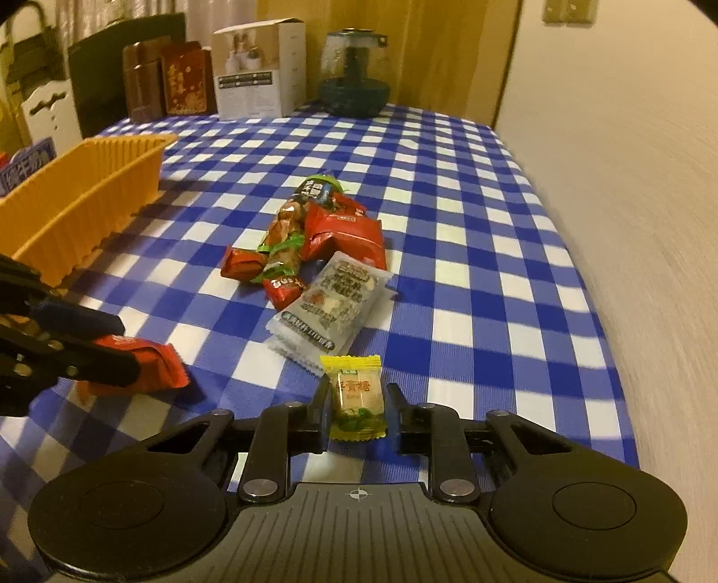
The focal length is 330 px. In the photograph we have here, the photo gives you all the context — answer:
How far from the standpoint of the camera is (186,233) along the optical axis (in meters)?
0.265

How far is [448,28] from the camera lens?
17.36 inches

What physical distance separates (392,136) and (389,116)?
0.394 feet

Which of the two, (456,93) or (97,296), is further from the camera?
(456,93)

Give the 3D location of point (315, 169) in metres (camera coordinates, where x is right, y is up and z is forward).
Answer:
(-0.048, 0.161, 0.360)

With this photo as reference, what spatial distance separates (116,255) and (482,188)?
0.395 meters

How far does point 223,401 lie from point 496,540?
6.07 inches

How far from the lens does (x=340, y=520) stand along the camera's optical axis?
4.9 cm

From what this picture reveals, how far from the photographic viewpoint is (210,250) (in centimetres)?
24.9

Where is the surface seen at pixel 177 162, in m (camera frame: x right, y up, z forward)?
(-0.248, 0.203, 0.381)

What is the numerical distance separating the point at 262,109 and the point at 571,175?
490mm

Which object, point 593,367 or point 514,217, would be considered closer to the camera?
point 593,367

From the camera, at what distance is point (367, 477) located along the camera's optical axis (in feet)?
0.469

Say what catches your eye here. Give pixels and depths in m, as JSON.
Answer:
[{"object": "orange ribbed plastic basket", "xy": [85, 202], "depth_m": 0.206}, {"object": "yellow-wrapped candy", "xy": [357, 397], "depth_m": 0.137}]

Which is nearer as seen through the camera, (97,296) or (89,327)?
(89,327)

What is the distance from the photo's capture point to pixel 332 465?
5.71 inches

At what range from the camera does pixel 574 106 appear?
0.268 metres

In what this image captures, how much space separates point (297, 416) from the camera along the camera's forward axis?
0.096 m
